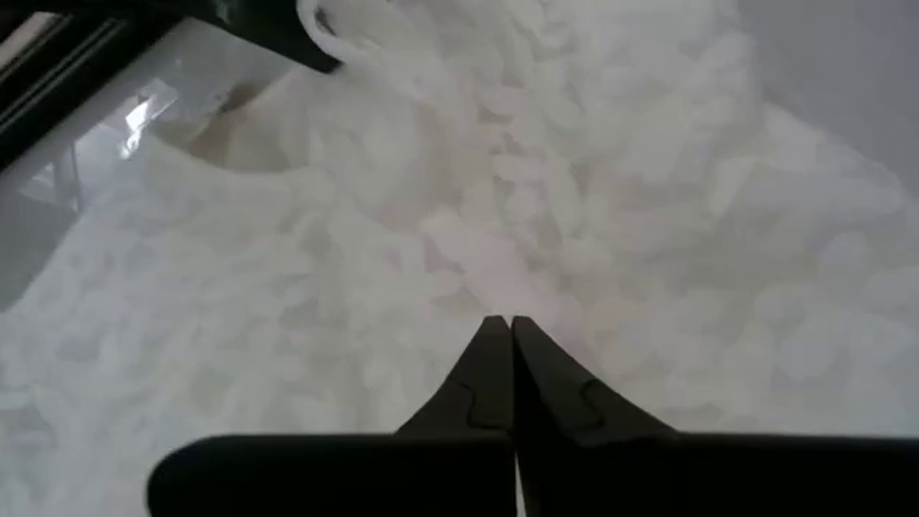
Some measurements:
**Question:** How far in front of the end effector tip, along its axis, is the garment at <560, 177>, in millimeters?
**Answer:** 57 millimeters

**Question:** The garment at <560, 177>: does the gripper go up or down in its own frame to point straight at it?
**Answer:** up

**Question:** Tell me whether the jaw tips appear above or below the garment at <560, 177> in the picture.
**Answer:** below

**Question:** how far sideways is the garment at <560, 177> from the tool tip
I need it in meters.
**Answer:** 0.022 meters to the right

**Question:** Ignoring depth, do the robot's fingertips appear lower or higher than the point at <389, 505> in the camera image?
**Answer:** higher

